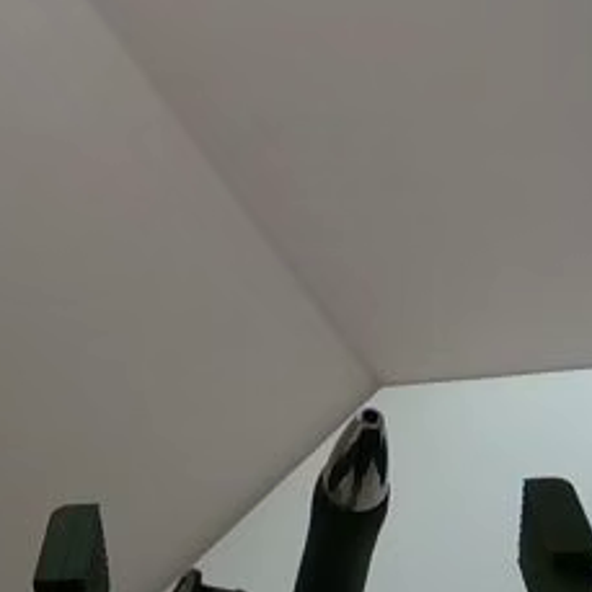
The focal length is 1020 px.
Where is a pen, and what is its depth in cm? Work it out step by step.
Position in the image: (337, 570)
Edge pixels: (301, 561), (367, 575)
Size in the image = √((367 - 301)² + (575 - 561)²) = 67 px
Real size ≈ 1.1 cm
Depth = focal length × real size / size in the image = 1020 × 1.1 / 67 = 16.7 cm
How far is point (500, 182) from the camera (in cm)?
66.0
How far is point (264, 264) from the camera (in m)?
0.90
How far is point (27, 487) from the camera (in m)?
0.78
